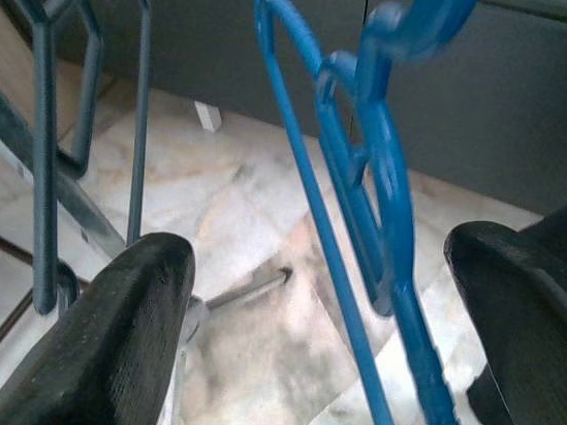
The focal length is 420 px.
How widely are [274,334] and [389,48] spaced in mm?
766

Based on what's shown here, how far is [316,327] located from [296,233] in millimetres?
208

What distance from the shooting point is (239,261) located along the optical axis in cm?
87.7

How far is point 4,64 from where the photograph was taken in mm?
886

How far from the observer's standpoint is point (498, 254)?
3.18 inches

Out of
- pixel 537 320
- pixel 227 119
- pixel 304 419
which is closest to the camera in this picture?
pixel 537 320

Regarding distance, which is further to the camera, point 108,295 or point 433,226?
point 433,226

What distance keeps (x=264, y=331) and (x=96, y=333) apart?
0.77 meters

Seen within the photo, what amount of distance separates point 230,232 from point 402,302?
0.84 metres

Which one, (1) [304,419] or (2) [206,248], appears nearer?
(1) [304,419]

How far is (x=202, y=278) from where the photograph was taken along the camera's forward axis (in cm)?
86.3

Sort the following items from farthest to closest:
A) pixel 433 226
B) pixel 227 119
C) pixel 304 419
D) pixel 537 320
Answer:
pixel 227 119 > pixel 433 226 > pixel 304 419 > pixel 537 320

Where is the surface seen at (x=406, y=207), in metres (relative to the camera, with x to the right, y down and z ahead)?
(0.025, -0.001, 0.083)

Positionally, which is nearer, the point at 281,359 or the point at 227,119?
the point at 281,359

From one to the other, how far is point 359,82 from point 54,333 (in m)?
0.08

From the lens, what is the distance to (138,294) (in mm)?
71

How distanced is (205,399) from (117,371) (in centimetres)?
76.2

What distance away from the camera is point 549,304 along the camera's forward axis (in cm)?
6.5

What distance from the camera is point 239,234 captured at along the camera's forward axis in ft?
2.98

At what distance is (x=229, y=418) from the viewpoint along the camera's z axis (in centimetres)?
72.5

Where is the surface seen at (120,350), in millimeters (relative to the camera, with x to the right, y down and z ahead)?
(-24, 20, 62)

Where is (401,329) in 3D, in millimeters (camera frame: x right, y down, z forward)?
(24, 24, 85)

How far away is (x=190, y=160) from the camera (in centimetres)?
101.5
